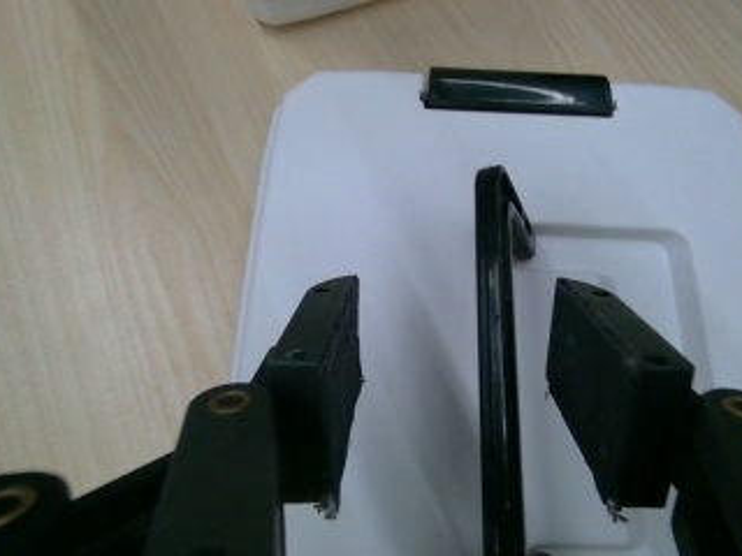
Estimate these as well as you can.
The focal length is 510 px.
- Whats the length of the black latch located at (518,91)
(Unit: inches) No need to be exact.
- About 3 in, I think.
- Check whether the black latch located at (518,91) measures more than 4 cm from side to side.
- no
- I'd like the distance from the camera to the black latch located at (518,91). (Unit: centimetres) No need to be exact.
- The depth is 18 cm.
